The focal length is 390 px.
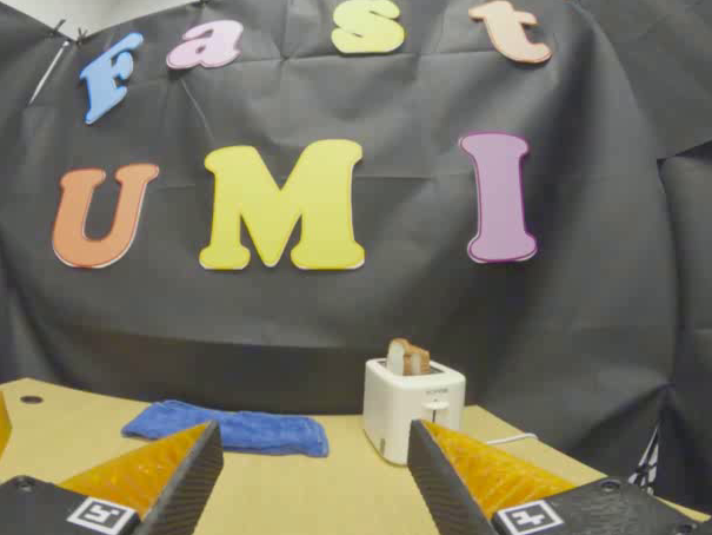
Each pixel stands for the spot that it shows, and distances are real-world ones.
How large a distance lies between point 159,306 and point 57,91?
3.227 feet

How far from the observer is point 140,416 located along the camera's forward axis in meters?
0.571

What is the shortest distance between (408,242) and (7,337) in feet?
3.731

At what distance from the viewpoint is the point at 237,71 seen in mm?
820

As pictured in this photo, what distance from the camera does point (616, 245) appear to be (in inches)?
26.54

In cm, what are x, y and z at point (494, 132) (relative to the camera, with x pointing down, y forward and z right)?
(-32.7, 72.7, 30.7)

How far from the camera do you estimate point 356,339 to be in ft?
2.406

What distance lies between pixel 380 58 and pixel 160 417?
3.409 feet

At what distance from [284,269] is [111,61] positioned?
3.340 ft

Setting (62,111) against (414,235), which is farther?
(62,111)

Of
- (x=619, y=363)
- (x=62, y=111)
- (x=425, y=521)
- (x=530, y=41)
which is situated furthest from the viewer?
(x=62, y=111)

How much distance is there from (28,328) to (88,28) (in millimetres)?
1343

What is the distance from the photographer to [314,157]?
2.552ft

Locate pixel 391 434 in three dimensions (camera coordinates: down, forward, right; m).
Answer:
(0.283, 0.512, 0.058)

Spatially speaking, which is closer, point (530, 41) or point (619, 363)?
point (619, 363)

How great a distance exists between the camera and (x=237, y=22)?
2.811 feet

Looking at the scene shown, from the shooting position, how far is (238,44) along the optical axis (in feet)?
2.733

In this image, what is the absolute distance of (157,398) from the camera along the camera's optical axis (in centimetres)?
71.7

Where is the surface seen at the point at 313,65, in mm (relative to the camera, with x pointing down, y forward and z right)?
(-576, 813, -96)

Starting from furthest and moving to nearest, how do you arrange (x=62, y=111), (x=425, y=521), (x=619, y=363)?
(x=62, y=111) > (x=619, y=363) > (x=425, y=521)

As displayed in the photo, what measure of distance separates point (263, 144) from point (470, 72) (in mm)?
538

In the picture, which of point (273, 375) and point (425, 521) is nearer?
point (425, 521)

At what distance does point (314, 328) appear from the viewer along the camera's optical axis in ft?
2.421
